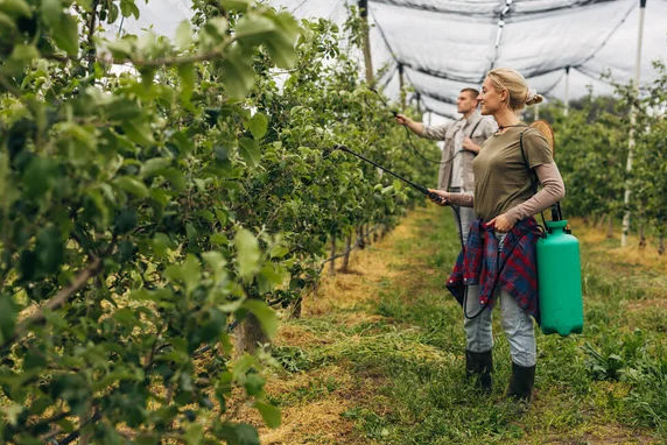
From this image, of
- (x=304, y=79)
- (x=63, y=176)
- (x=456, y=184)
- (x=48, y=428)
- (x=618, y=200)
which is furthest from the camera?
(x=618, y=200)

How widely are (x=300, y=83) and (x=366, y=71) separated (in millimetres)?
4874

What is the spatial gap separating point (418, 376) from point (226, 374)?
252 cm

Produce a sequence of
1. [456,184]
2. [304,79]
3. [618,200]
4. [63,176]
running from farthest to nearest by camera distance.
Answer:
[618,200] → [456,184] → [304,79] → [63,176]

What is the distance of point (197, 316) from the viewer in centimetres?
121

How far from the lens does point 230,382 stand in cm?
134

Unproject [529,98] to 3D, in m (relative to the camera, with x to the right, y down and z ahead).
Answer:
(1.01, -0.64, 3.25)

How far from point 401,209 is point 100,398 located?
21.5 feet

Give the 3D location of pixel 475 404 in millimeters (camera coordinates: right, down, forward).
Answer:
(742, 956, 3293)

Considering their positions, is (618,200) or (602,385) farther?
(618,200)

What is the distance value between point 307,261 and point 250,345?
899 millimetres

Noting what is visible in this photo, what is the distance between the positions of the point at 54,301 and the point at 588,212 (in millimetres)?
13662

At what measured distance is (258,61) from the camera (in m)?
3.07

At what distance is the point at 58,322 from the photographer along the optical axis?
3.96 ft

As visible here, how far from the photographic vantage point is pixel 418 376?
12.0 ft

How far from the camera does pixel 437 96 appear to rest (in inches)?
712

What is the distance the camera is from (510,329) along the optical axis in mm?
3119

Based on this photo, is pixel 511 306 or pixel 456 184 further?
pixel 456 184

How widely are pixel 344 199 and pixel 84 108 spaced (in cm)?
250

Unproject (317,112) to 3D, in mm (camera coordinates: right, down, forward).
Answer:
(-96, -669, 3823)

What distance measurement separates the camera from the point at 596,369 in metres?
3.76

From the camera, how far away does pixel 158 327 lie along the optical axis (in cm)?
140

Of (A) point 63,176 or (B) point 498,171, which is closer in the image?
(A) point 63,176
